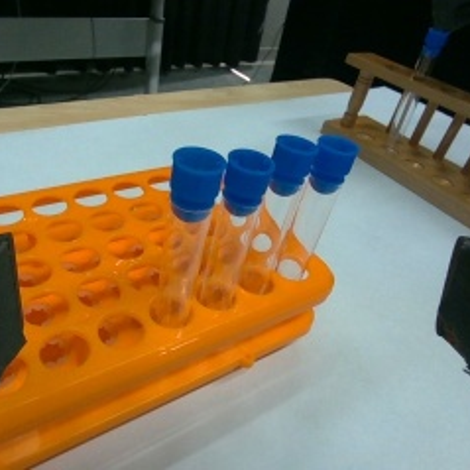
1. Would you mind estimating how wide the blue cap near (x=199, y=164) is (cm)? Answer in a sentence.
To fit around the blue cap near (x=199, y=164), the fingers should spread 1.5 cm.
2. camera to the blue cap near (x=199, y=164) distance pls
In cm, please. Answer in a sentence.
Measured from the camera, the blue cap near (x=199, y=164) is 13.1 cm away.
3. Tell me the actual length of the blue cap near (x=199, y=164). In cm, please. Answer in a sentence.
Along its longest axis, the blue cap near (x=199, y=164) measures 2.3 cm.
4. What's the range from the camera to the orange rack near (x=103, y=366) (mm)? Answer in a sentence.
Seen from the camera, the orange rack near (x=103, y=366) lies at a depth of 152 mm.
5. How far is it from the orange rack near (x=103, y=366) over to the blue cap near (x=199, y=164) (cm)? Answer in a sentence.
In the real scene, the orange rack near (x=103, y=366) and the blue cap near (x=199, y=164) are separated by 8.0 cm, point to point.
